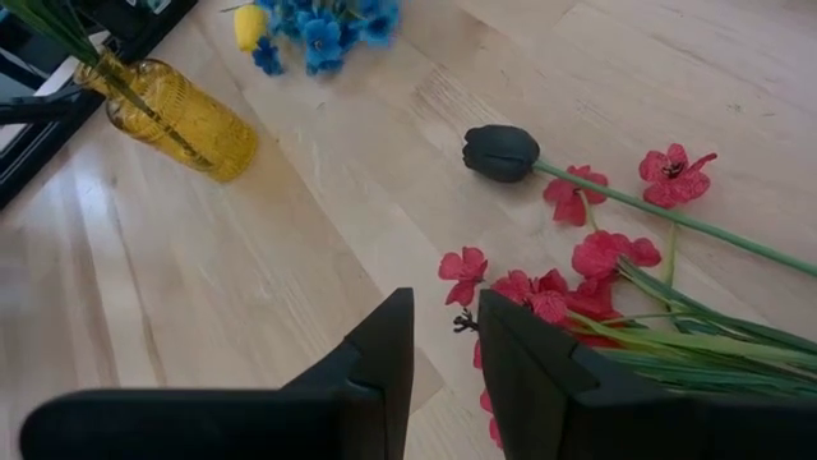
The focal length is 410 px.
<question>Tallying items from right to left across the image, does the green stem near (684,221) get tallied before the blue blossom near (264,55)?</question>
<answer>yes</answer>
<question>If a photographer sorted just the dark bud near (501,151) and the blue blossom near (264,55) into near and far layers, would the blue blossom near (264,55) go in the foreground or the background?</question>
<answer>the background</answer>
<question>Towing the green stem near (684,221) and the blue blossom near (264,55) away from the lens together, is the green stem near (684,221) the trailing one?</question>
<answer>yes</answer>
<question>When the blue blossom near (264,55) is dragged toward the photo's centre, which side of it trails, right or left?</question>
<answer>left</answer>
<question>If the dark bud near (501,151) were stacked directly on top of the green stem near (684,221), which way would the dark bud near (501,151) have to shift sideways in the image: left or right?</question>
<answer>right</answer>
